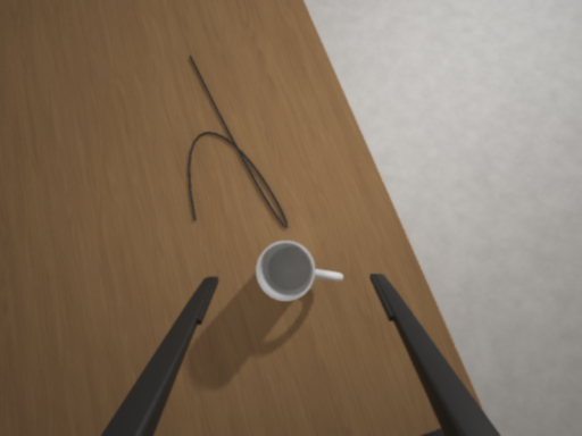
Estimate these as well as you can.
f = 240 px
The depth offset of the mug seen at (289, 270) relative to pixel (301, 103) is -53 mm.
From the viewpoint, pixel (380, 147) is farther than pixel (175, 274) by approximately 684 mm.
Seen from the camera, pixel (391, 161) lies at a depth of 1023 mm.
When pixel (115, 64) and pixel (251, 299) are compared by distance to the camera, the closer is pixel (251, 299).
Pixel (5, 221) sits 384 mm from the camera.
